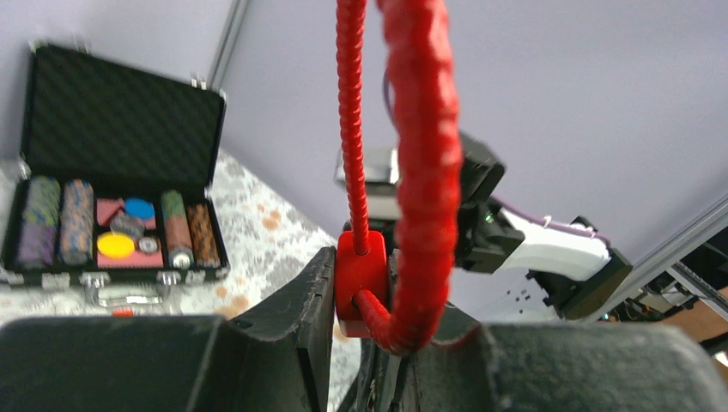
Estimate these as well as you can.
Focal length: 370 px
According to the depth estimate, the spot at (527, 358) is 3.2 centimeters from the camera.
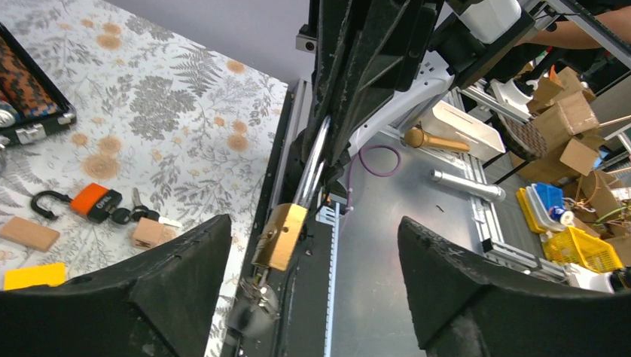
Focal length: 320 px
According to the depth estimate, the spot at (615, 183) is 286.8 centimeters from the camera.
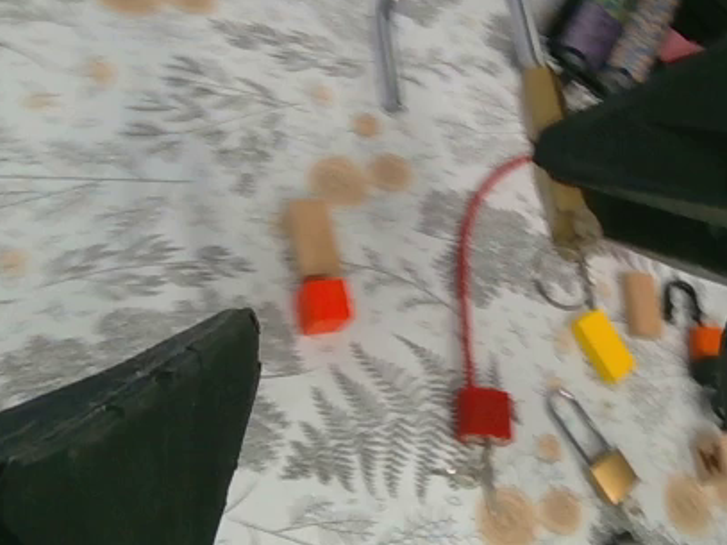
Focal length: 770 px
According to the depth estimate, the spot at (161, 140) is 48.4 centimeters from the camera.
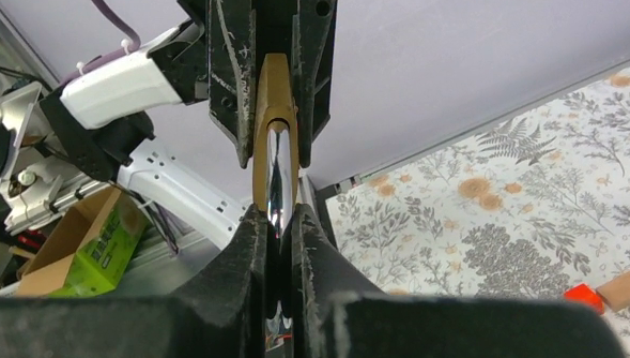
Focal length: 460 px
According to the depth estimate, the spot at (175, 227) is 92.9 centimeters from the camera.
